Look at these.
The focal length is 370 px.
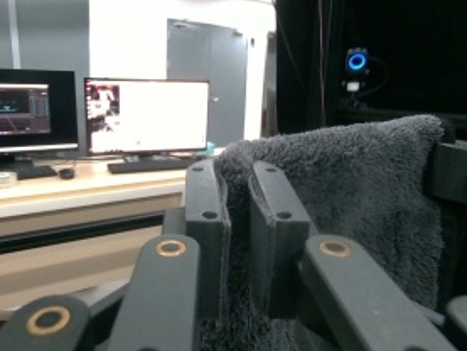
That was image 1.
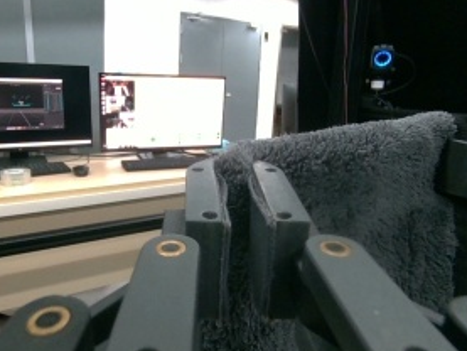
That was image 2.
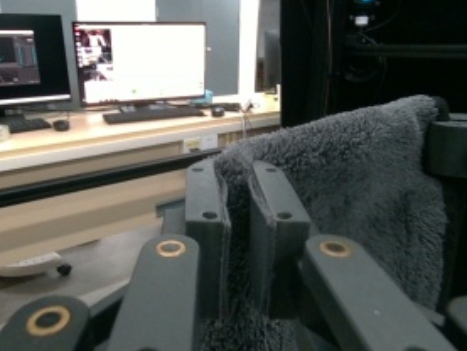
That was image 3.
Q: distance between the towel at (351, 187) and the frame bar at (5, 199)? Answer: About 919 mm
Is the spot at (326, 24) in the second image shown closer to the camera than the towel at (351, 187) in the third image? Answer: No
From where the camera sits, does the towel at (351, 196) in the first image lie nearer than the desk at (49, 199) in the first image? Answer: Yes
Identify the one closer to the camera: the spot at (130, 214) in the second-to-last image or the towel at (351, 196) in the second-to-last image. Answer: The towel at (351, 196) in the second-to-last image
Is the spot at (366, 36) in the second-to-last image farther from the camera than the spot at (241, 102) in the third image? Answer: No
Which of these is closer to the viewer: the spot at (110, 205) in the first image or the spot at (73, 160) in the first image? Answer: The spot at (110, 205) in the first image
